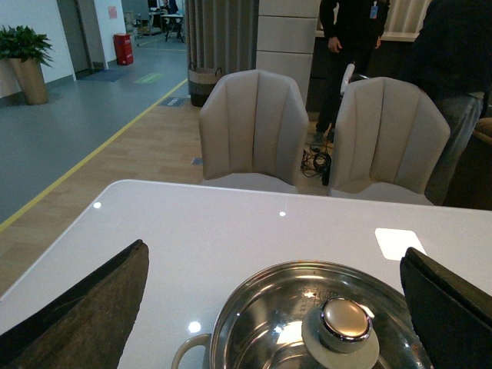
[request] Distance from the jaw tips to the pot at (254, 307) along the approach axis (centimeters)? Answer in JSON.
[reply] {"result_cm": 16.6}
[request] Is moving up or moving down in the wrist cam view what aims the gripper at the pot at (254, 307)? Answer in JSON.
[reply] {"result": "down"}
